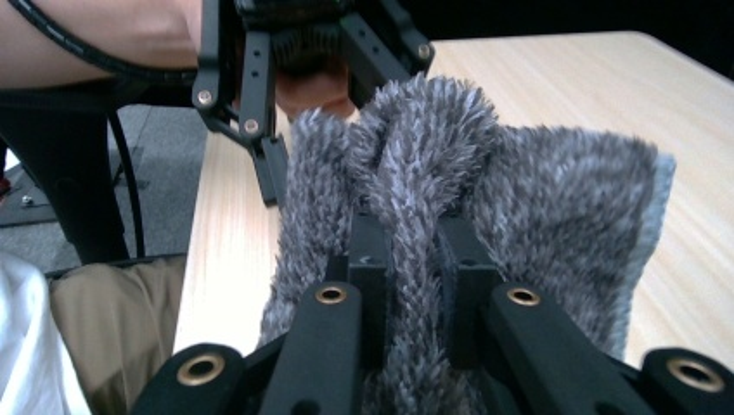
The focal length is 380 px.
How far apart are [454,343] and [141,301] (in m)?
0.325

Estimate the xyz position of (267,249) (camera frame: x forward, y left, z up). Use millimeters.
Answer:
(257, 68, -29)

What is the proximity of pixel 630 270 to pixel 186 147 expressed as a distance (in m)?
1.575

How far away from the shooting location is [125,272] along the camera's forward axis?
0.342m

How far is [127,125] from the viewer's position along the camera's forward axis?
154.0 cm

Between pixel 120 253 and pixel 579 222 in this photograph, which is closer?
pixel 579 222

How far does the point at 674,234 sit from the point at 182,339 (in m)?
0.343

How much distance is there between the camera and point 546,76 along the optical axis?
0.447 meters

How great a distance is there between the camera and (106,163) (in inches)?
15.57

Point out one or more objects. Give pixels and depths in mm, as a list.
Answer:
- grey fuzzy sock [483, 185]: 89 mm

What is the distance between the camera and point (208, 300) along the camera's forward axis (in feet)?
0.753

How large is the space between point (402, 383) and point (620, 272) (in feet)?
0.196

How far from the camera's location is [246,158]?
1.068ft

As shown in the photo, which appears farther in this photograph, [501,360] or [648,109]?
[648,109]

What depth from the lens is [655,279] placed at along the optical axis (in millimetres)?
248

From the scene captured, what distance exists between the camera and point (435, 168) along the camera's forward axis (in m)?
0.079

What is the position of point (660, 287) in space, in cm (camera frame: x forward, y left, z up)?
(24.4, -19.2, -5.3)

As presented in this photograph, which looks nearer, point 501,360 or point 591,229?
point 501,360
